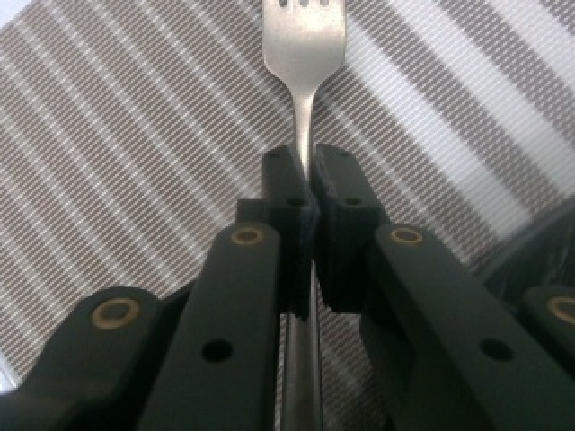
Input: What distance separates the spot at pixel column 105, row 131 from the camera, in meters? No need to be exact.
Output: 0.13 m
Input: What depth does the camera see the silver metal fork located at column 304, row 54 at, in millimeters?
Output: 112 mm
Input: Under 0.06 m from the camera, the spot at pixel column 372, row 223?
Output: Nope
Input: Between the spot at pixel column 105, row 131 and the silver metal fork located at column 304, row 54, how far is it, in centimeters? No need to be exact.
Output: 7 cm
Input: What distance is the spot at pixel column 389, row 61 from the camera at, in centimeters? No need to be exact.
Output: 12 cm
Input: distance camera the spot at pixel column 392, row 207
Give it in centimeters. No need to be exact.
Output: 12 cm
